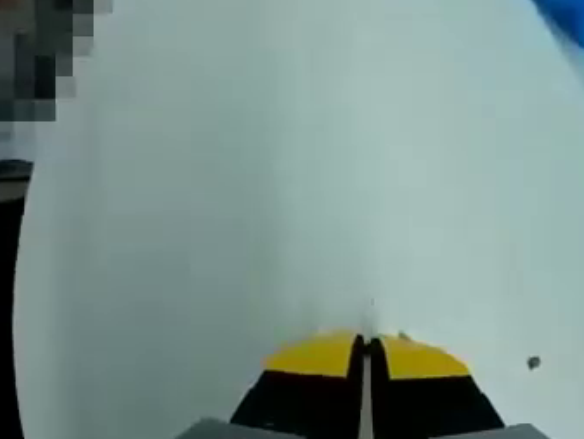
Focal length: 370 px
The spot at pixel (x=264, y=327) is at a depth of 132 millimetres.
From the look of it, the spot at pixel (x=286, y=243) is 142 millimetres from the camera.
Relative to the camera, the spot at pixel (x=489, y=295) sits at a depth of 126 millimetres.
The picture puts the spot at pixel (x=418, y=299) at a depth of 129 millimetres.
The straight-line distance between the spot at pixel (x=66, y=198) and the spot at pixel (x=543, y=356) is 222 millimetres.
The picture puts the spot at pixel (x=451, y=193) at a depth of 142 millimetres.
